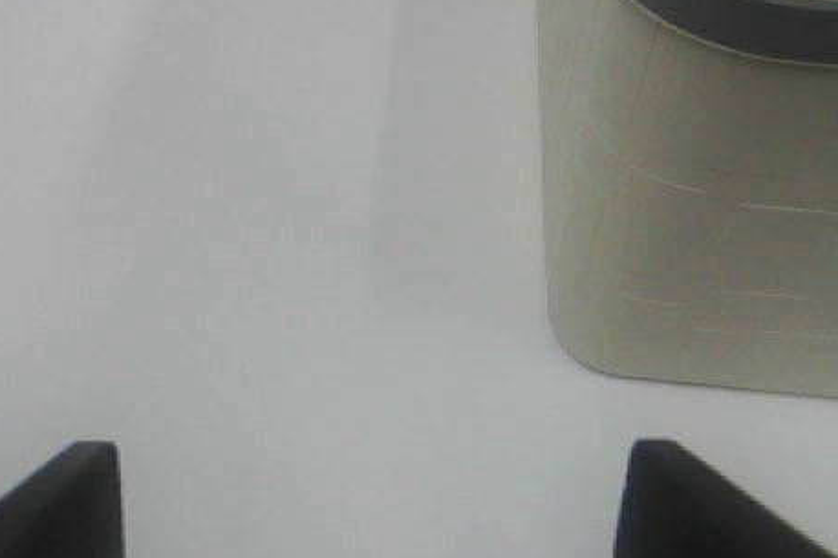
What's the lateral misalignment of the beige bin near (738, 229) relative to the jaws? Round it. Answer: For the beige bin near (738, 229): 13 centimetres to the right.
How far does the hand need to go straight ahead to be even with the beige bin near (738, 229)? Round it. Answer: 20 centimetres more.
